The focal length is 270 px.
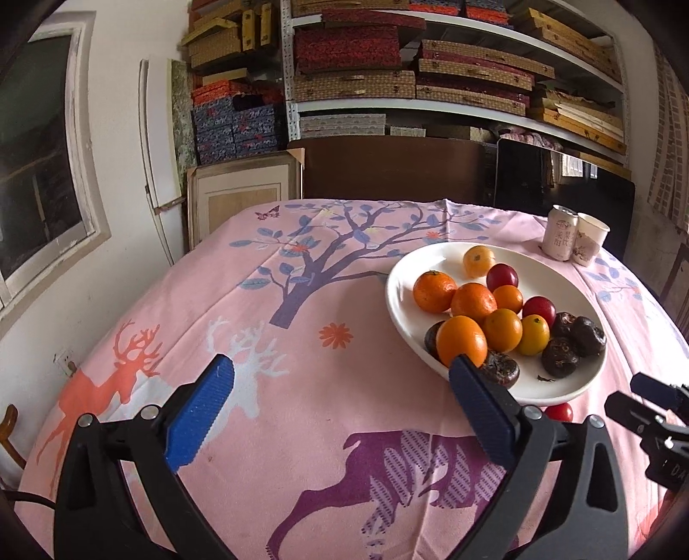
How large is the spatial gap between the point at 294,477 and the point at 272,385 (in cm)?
8.2

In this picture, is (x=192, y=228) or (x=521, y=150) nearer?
(x=521, y=150)

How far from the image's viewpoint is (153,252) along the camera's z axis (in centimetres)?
108.4

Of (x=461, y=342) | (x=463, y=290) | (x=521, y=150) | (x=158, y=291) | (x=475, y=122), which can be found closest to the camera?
(x=461, y=342)

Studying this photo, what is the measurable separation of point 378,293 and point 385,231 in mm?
193

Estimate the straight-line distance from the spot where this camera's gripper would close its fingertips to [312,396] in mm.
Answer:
88

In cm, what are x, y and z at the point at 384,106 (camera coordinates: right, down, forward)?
(18.8, -76.6, 95.1)

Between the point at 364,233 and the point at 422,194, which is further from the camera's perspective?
the point at 422,194

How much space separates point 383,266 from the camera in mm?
356

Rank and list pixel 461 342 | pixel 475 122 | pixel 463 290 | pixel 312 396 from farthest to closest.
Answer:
pixel 475 122 > pixel 463 290 > pixel 312 396 > pixel 461 342

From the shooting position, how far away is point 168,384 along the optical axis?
192mm

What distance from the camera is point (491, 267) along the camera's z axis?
0.278 metres

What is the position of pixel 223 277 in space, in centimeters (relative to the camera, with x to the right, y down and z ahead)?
(-16.2, -0.8, 34.3)

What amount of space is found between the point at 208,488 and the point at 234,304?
0.209 metres

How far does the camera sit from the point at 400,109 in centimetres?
100.2

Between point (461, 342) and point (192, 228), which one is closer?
point (461, 342)

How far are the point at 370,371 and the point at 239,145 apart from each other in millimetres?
1383

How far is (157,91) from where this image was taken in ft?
2.657

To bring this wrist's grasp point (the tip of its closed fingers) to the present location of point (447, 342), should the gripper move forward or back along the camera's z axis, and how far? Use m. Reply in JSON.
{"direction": "forward", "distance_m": 0.037}

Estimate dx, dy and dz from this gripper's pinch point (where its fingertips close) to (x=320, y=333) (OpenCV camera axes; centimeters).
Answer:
(-2.0, 1.4, 12.4)

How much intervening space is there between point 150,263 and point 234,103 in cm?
94.4

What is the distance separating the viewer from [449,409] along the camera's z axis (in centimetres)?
17.6

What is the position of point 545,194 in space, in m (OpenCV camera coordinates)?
(0.917, -0.399, 0.877)

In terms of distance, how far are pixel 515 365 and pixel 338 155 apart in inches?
44.40

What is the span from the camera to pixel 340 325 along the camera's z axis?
26.2 cm

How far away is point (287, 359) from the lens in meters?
0.228

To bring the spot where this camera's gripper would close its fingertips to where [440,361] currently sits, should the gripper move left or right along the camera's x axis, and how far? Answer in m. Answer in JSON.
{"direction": "right", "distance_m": 0.072}
